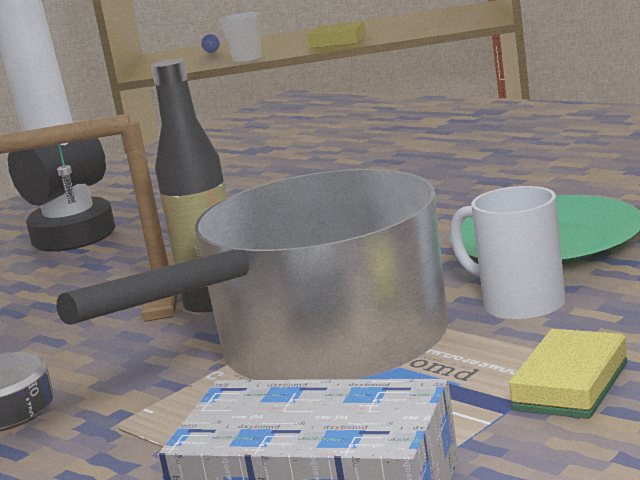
How far off is the point at (576, 97) from whoever took this picture? (in cm)
=> That's 326.3 cm.
What is the depth value of the pot at (309, 289)? (in cm)
=> Roughly 93.9 cm.
The mug at (514, 251) or the point at (255, 174): which one is farther away from the camera?
=> The more distant is the point at (255, 174).
Measure how far the point at (554, 338) and the box at (316, 431) are from each other. (in cm)
=> About 24.2 cm.
distance camera the sponge at (569, 373)
(in cm)
=> It's 86.7 cm away.
